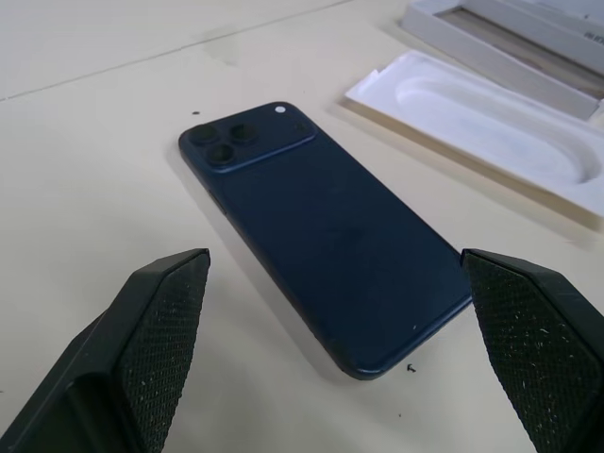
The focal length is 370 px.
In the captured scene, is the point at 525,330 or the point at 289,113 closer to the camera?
the point at 525,330

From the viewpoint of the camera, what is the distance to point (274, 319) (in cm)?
14.4

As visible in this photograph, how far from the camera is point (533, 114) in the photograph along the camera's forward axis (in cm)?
24.2

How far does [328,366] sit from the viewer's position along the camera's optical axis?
0.448 feet

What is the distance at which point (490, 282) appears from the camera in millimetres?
88

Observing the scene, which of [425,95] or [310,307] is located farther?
[425,95]

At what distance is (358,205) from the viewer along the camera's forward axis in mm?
176

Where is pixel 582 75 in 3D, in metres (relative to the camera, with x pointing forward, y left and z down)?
(0.290, -0.222, -0.121)

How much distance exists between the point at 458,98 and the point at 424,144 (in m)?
0.058

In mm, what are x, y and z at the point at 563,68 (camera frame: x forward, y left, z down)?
(296, -211, -130)

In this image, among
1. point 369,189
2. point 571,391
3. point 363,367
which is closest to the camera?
point 571,391

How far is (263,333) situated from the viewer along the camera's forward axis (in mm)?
140

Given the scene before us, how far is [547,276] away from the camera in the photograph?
7.4 cm

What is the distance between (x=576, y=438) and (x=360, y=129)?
20.0 cm

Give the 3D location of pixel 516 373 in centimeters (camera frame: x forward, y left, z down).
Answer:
(7.7, -4.5, 3.0)

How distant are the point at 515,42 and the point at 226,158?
292 millimetres

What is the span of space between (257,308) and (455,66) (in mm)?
258

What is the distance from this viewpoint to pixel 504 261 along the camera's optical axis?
8.3 centimetres

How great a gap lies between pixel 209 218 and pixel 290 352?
0.078 metres

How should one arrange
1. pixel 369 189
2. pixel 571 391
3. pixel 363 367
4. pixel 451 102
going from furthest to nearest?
1. pixel 451 102
2. pixel 369 189
3. pixel 363 367
4. pixel 571 391

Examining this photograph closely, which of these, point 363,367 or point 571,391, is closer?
point 571,391

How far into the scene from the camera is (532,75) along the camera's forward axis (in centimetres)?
26.4

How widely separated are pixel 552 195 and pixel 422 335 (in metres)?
0.137
